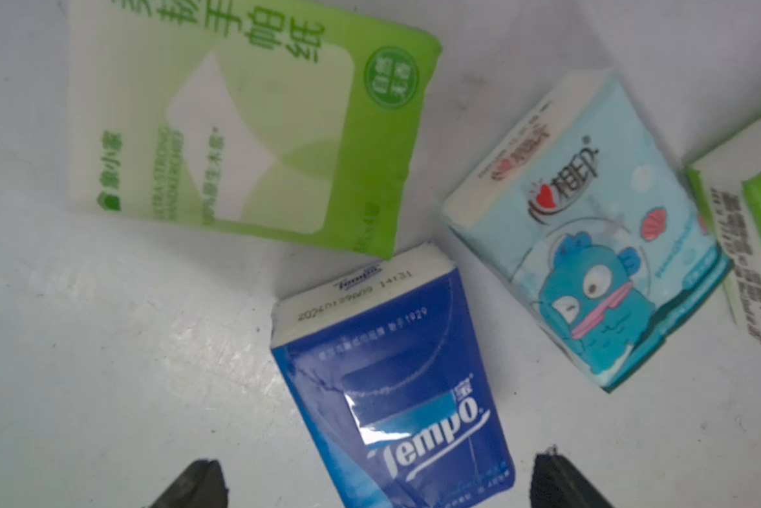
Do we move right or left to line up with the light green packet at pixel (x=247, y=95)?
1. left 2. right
1
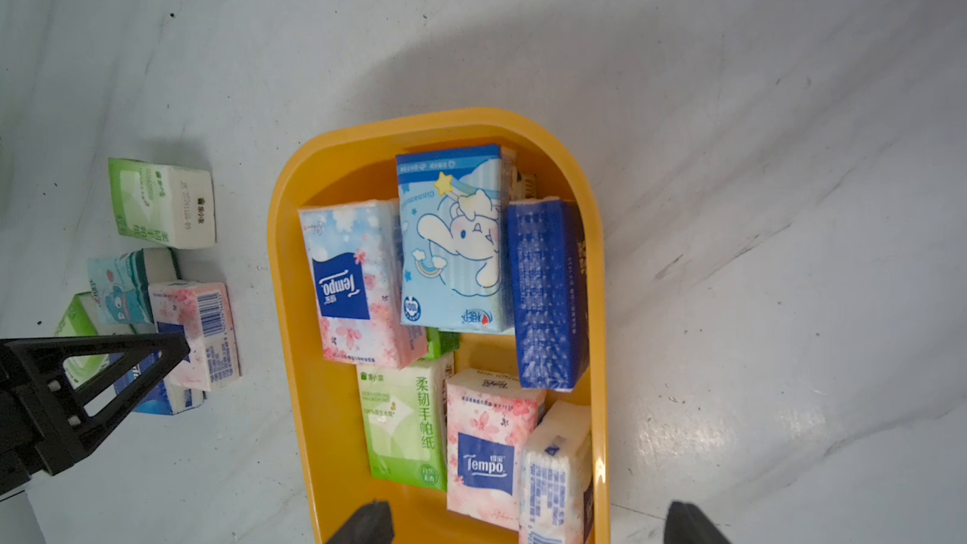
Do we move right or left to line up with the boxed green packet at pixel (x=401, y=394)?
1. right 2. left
2
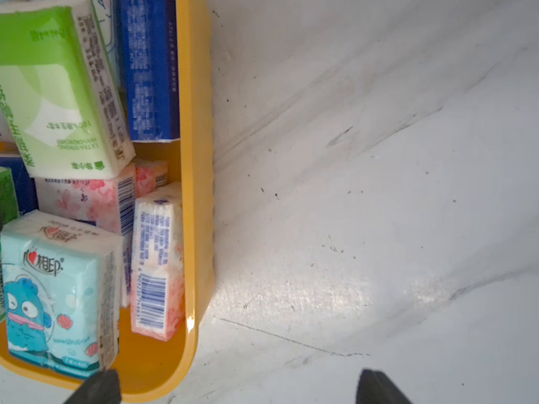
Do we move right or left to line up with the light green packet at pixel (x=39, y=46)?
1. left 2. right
1
